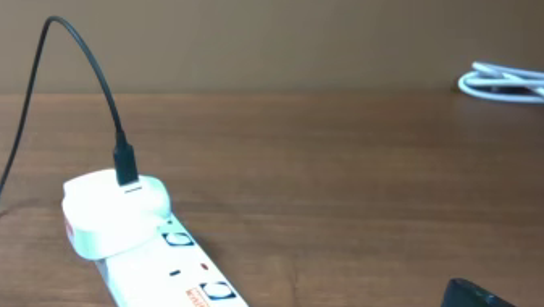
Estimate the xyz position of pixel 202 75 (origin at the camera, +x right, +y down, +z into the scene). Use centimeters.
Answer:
(-8.5, -9.5, 62.9)

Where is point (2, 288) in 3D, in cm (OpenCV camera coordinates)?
(-18.1, 9.1, 33.5)

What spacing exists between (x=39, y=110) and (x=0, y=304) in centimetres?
29.8

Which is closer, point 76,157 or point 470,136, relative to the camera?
point 76,157

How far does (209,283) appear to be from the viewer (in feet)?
1.067

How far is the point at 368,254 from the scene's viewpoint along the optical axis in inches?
15.63

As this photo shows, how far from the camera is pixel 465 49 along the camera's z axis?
2.141 ft

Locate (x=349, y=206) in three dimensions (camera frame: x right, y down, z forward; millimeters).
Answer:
(61, 42, 447)

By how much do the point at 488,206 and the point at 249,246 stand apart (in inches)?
8.02

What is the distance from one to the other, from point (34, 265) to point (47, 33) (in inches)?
12.96

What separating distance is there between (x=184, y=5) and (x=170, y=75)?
88 millimetres

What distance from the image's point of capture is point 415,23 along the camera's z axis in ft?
2.060

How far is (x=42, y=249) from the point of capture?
0.371 meters

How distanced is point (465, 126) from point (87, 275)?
16.33 inches

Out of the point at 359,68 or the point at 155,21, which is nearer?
the point at 155,21

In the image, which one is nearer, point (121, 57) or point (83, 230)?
point (83, 230)

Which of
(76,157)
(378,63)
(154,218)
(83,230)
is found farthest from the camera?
(378,63)

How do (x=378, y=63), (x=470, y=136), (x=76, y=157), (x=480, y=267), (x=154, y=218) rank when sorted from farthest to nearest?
(x=378, y=63) → (x=470, y=136) → (x=76, y=157) → (x=480, y=267) → (x=154, y=218)

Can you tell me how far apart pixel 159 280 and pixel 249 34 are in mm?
365

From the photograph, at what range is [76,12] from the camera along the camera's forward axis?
57.0 cm

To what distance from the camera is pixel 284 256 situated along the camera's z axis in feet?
1.271

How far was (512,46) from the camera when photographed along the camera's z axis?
657mm

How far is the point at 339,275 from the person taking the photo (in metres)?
0.376
